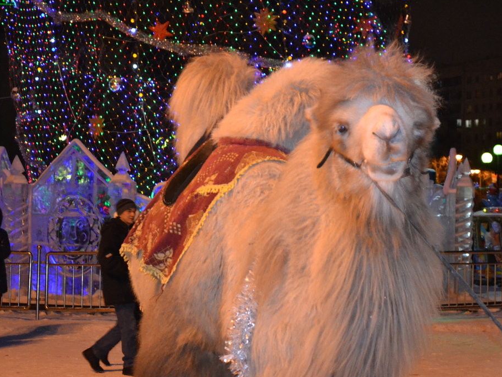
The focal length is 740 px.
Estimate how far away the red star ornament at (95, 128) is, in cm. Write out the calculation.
Opposite edges: (95, 115), (95, 139)
Actual size: about 39.2 cm
Apparent size = 139 - 115 = 24 px
Depth = focal length * actual size / apparent size = 740 * 39.2 / 24 = 1208.7 cm
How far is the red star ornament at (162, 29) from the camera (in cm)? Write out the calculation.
Opposite edges: (149, 27), (172, 35)
Actual size: about 35.3 cm
Apparent size = sqrt((172 - 149)^2 + (35 - 27)^2) = 24 px
Depth = focal length * actual size / apparent size = 740 * 35.3 / 24 = 1088.4 cm
